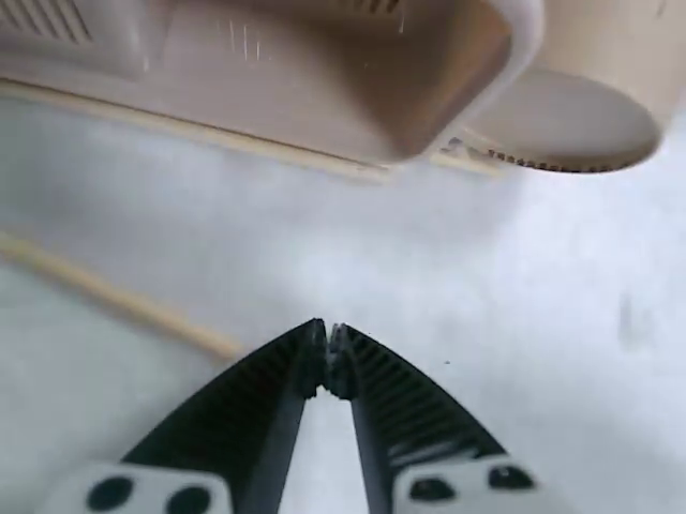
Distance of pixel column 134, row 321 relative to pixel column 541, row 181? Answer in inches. 5.0 in
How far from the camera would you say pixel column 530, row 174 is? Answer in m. 0.153 m
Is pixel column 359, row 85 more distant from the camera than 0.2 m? Nope
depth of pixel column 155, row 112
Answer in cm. 13.3 cm
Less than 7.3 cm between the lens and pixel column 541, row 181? Nope
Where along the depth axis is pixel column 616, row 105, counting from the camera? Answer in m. 0.097 m
